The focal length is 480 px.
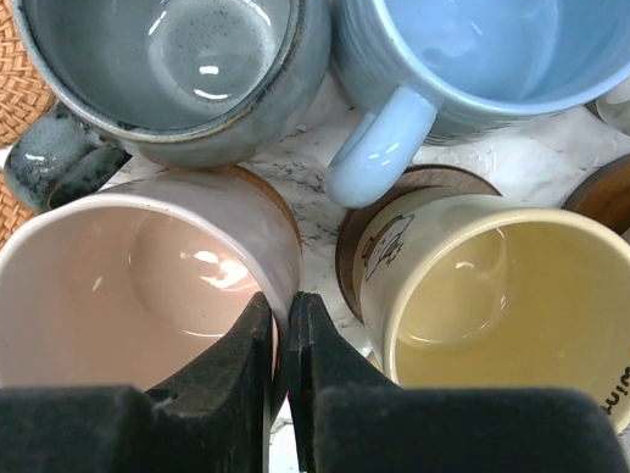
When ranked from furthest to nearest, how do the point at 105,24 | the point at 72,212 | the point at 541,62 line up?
the point at 541,62, the point at 105,24, the point at 72,212

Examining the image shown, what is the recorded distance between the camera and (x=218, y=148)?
144 millimetres

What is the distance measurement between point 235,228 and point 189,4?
122 millimetres

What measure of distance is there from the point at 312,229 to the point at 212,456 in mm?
185

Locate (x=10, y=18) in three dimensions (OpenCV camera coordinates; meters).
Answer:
(-0.136, -0.097, 0.211)

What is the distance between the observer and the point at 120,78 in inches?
7.40

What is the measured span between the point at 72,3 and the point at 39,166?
5.6 centimetres

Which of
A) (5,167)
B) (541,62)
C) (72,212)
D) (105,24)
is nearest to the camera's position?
(72,212)

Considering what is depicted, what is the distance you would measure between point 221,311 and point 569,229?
13.2cm

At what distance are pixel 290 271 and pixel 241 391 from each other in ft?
0.259

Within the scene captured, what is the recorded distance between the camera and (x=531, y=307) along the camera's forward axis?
20.2 centimetres

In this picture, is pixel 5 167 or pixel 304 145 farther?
pixel 304 145

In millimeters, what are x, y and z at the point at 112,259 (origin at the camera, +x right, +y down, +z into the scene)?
(-77, 9, 181)

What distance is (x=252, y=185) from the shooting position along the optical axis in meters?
0.206

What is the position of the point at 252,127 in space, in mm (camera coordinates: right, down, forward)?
(-18, -32, 142)

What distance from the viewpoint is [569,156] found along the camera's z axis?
0.229 meters

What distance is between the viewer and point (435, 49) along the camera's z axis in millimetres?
215

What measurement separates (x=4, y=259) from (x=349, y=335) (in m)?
0.161

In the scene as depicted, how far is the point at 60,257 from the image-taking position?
5.83 inches

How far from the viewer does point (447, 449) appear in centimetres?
3.2

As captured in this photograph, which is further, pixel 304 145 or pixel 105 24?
pixel 304 145

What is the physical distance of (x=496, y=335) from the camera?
0.716ft

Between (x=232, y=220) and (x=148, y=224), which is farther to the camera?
(x=148, y=224)
